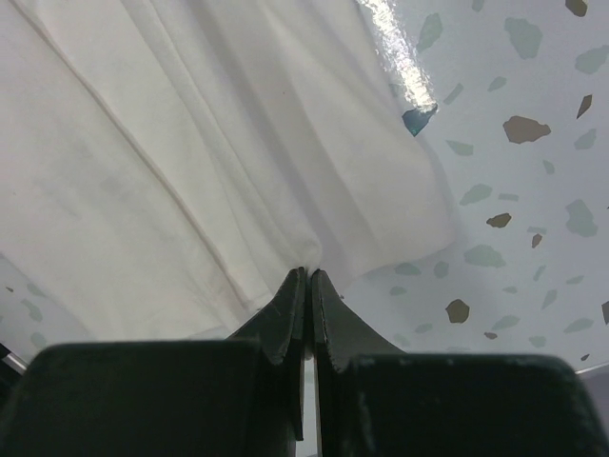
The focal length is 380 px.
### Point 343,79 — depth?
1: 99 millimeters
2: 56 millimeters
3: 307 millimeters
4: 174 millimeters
4

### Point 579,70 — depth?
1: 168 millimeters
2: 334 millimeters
1

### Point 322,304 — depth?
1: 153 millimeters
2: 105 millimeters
2

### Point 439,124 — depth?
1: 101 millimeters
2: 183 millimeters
2

